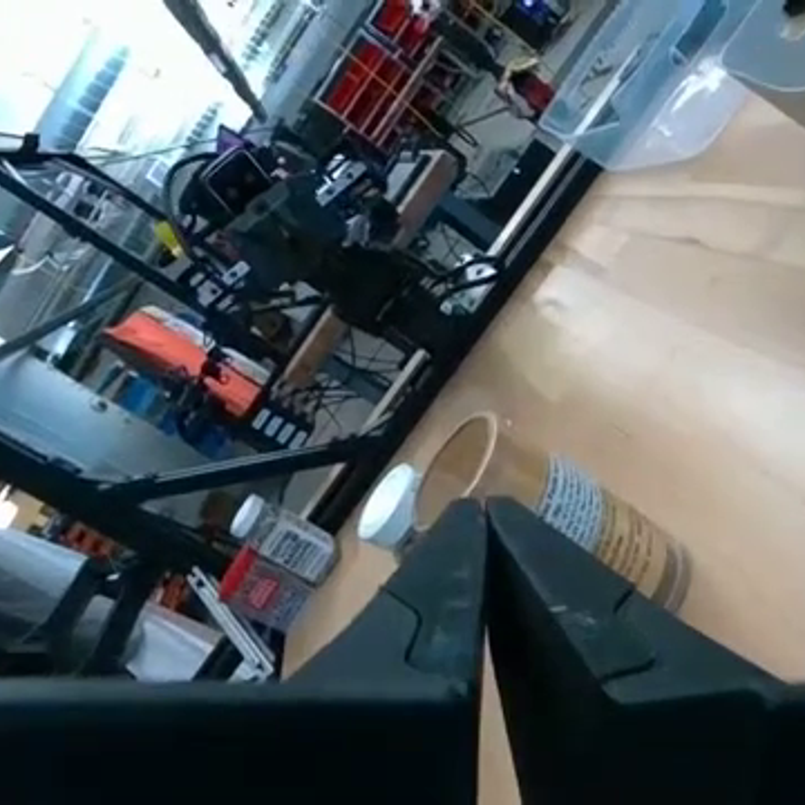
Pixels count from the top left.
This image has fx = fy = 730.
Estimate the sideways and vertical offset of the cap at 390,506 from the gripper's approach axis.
Move the gripper 2.7 centimetres to the left and 12.2 centimetres down.
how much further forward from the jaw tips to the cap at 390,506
Close to 23.0 centimetres.
